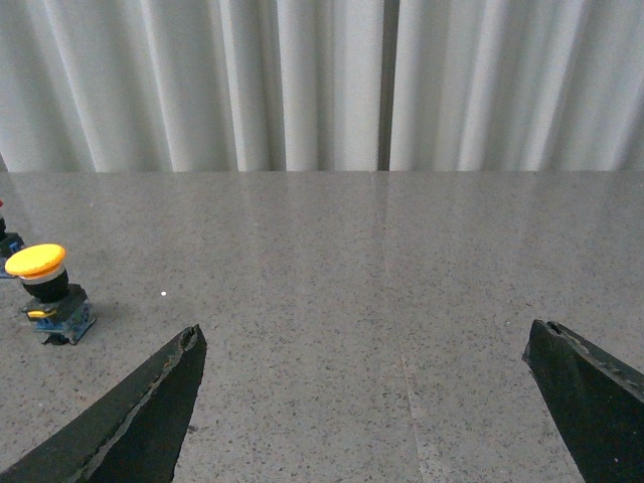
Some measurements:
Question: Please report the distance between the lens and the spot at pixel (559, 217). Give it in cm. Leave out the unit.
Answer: 51.3

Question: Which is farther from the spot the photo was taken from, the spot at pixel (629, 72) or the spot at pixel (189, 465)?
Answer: spot at pixel (629, 72)

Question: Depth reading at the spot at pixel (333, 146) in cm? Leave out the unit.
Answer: 69.9

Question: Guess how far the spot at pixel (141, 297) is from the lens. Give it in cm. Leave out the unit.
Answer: 37.5

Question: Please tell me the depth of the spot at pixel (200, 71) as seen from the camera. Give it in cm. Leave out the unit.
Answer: 65.5

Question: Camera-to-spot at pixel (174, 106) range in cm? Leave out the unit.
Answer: 65.6

